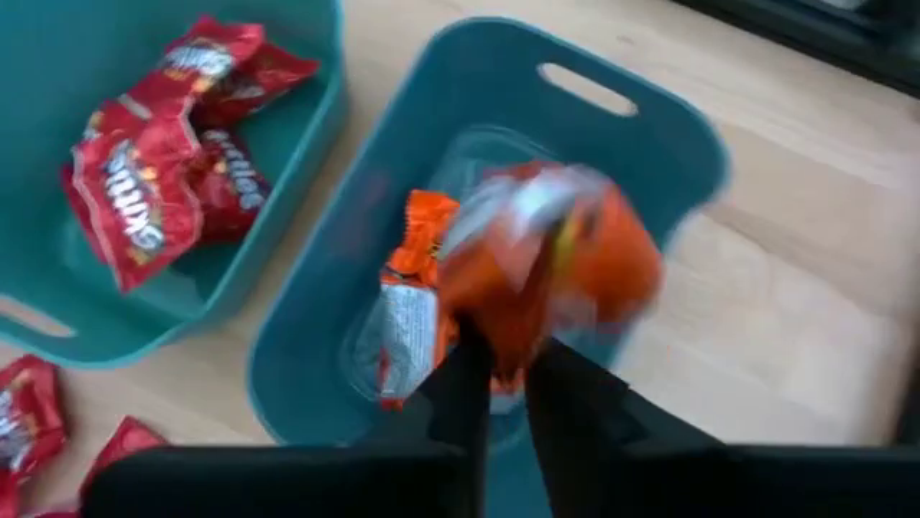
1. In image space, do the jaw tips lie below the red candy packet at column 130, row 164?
yes
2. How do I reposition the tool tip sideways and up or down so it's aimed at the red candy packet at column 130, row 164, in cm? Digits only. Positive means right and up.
-16, +2
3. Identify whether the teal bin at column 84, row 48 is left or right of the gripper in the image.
left
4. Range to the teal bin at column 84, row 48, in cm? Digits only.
24
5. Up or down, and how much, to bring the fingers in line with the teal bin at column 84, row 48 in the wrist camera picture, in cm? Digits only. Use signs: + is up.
+7
